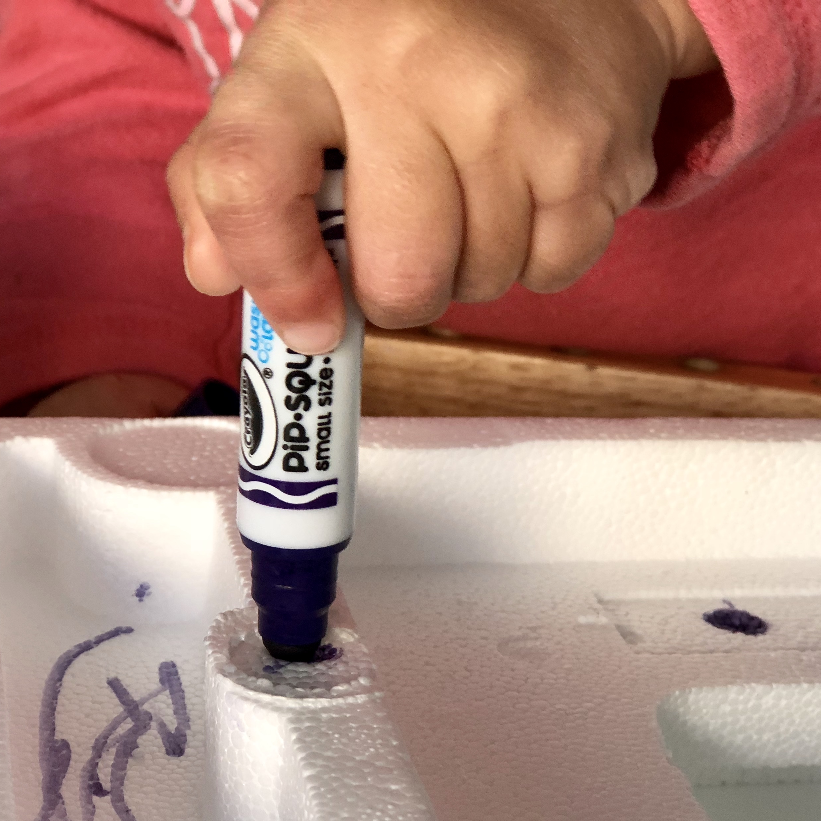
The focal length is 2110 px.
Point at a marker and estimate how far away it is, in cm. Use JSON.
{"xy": [301, 454], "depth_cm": 30.0}
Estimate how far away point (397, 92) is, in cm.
30.1
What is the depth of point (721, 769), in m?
0.35
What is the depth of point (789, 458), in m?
0.40
